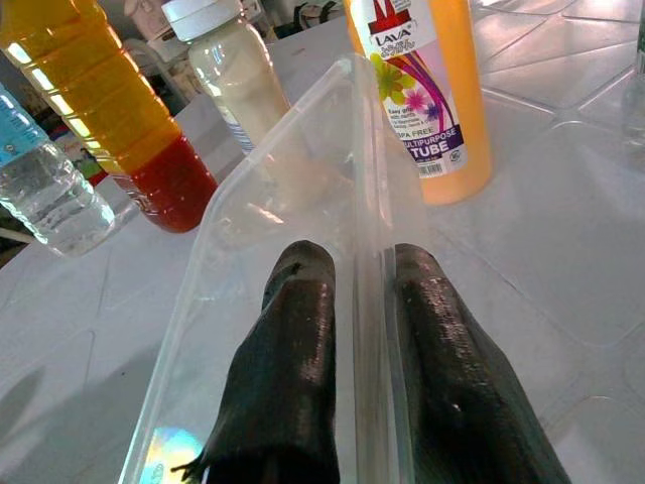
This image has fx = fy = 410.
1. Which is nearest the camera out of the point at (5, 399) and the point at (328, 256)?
The point at (328, 256)
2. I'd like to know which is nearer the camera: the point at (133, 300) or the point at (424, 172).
The point at (424, 172)
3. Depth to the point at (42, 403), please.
9.3 inches
